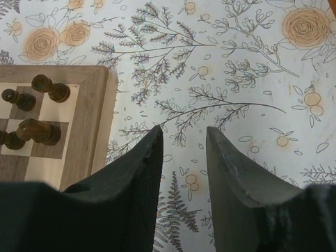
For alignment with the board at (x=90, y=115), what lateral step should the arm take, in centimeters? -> 7.9 cm to the left
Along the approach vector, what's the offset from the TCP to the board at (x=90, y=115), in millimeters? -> about 67 mm
